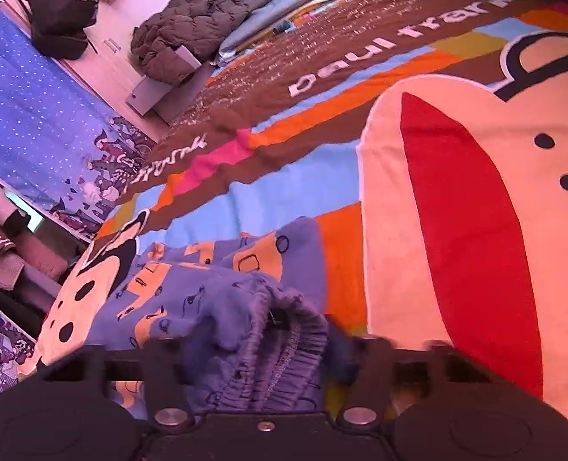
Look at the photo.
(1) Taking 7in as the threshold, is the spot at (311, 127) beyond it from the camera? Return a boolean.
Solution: True
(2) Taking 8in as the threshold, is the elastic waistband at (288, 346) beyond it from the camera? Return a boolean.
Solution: False
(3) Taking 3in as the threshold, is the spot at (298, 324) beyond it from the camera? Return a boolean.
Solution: True
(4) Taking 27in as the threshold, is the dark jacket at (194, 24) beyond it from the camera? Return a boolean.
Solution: True
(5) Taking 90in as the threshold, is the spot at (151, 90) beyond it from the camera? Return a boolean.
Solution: False
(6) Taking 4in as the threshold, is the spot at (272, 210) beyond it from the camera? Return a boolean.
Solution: True
